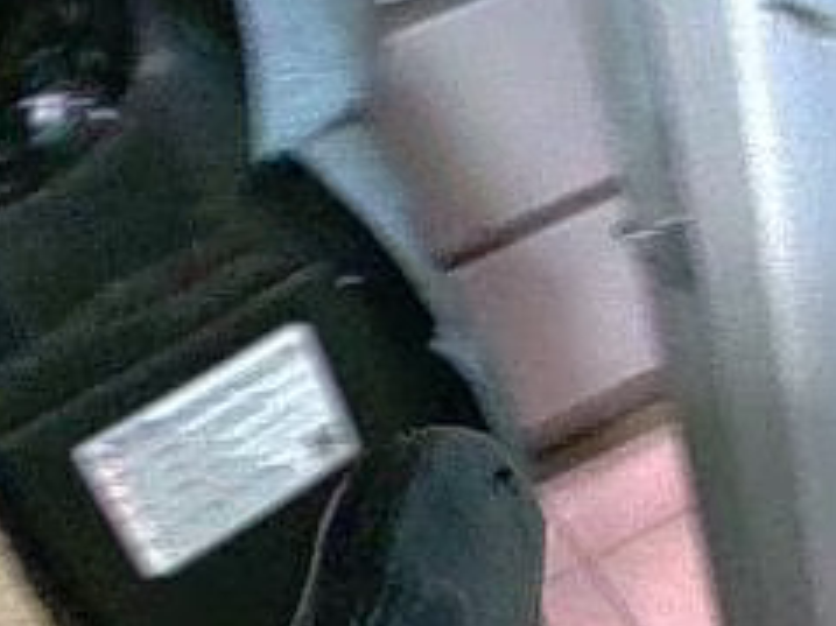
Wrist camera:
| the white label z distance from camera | 35.2cm |
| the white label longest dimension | 6.5cm |
